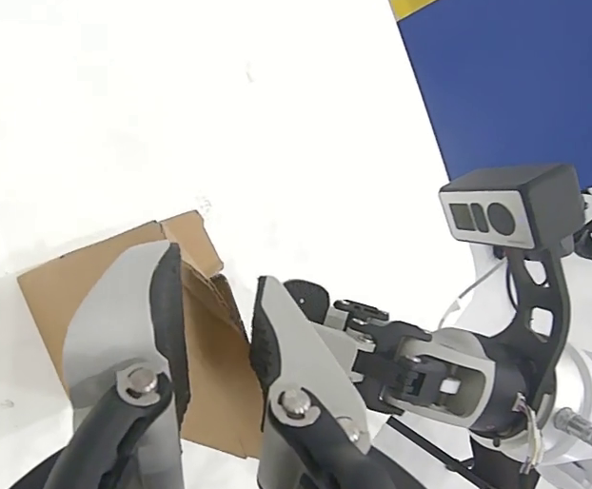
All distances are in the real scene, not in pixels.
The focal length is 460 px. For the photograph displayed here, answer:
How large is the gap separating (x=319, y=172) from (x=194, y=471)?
0.291 meters

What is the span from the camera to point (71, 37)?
285 mm

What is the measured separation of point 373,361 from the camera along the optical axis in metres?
0.235

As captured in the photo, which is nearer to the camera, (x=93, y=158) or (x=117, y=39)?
(x=93, y=158)

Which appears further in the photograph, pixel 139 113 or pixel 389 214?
pixel 389 214

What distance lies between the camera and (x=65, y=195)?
0.866ft

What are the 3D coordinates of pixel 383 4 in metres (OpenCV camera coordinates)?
(0.103, -0.290, 0.601)

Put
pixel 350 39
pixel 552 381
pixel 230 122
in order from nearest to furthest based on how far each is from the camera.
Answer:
1. pixel 552 381
2. pixel 230 122
3. pixel 350 39

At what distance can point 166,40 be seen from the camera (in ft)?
1.129

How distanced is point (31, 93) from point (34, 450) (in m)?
0.211

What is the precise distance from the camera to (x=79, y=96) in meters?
0.283

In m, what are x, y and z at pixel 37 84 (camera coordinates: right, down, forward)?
(-0.156, -0.100, 0.263)

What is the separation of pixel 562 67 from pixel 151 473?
1473 millimetres

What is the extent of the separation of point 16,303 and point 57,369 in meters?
0.044

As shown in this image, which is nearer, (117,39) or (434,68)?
(117,39)

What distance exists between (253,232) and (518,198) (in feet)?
0.661

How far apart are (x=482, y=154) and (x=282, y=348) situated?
4.841 feet

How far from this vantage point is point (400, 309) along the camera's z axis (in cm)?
52.7

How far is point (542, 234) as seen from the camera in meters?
0.233

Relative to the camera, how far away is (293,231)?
1.369ft

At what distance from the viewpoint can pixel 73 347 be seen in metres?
0.087

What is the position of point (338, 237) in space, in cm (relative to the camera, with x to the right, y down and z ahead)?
(4.1, -0.6, 46.5)

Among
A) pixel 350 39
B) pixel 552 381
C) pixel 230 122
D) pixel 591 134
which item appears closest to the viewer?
pixel 552 381
